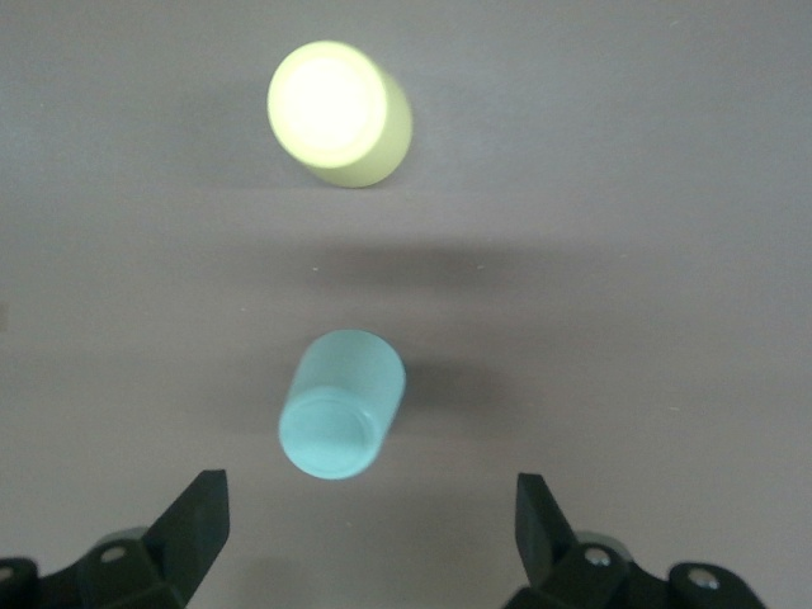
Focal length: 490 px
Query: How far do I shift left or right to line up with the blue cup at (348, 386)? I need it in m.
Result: That's 0.021 m left.
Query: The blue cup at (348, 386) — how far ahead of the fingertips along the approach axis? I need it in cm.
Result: Estimated 10.1 cm.
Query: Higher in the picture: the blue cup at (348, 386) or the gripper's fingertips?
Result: The blue cup at (348, 386) is higher in the picture.
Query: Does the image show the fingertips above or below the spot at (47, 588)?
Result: The fingertips appear above the spot at (47, 588) in the image.
